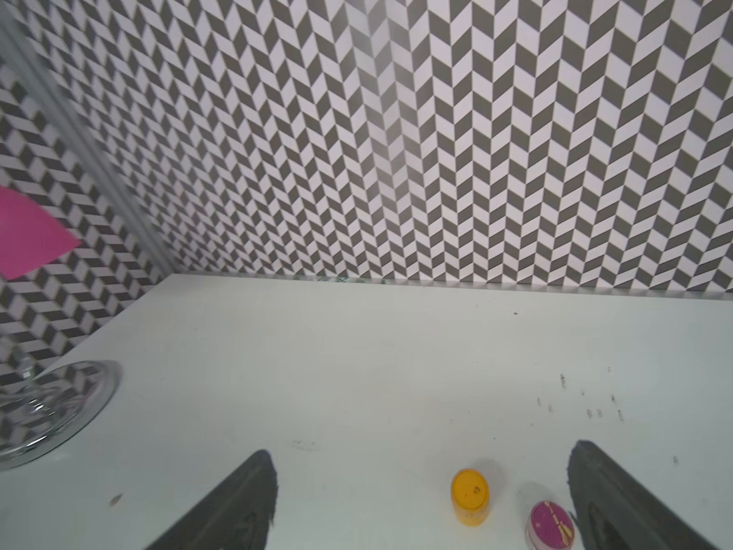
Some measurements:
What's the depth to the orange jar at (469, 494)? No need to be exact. roughly 26 cm
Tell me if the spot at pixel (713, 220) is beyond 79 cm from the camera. no
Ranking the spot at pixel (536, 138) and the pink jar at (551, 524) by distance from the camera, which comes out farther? the spot at pixel (536, 138)
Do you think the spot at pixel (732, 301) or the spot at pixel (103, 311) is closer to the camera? the spot at pixel (732, 301)
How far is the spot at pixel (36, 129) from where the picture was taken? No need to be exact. roughly 59 cm
